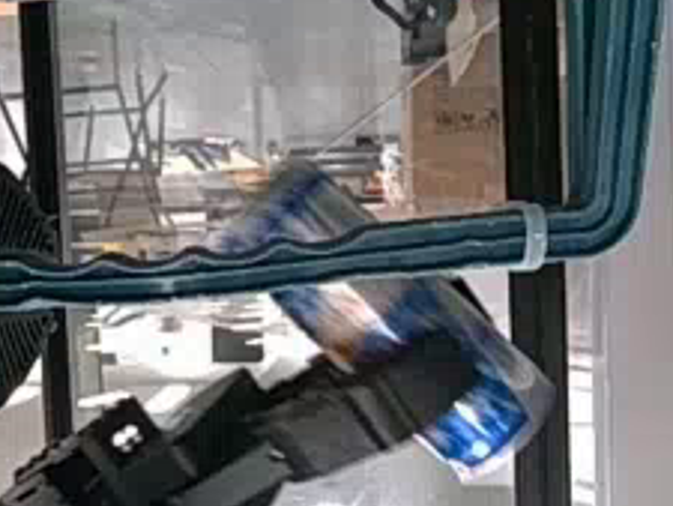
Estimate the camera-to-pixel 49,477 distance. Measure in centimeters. 32.8
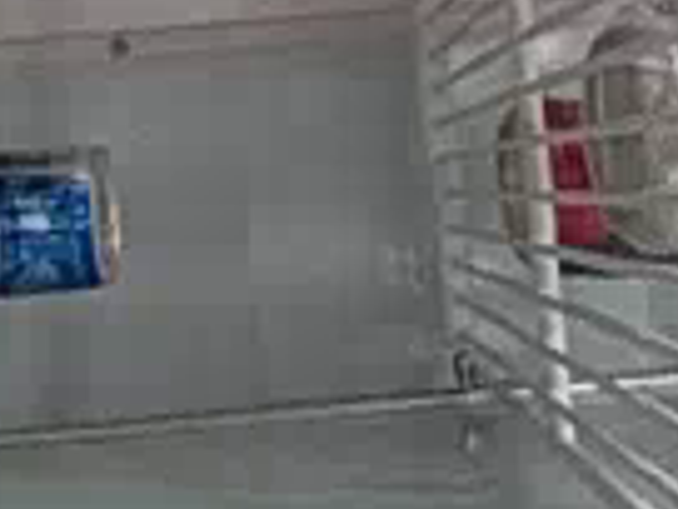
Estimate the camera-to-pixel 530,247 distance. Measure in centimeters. 36.6
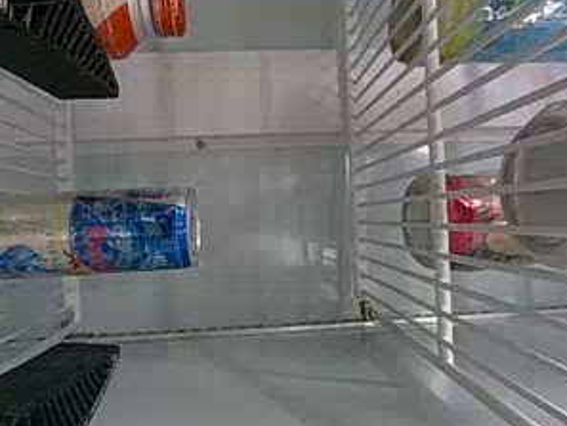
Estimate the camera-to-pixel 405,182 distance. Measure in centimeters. 42.1
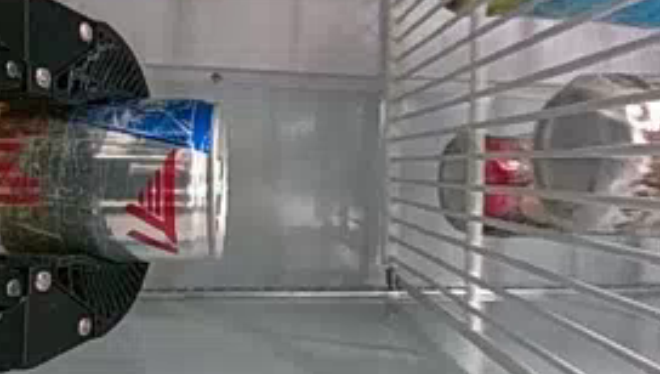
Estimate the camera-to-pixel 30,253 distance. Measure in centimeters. 15.5
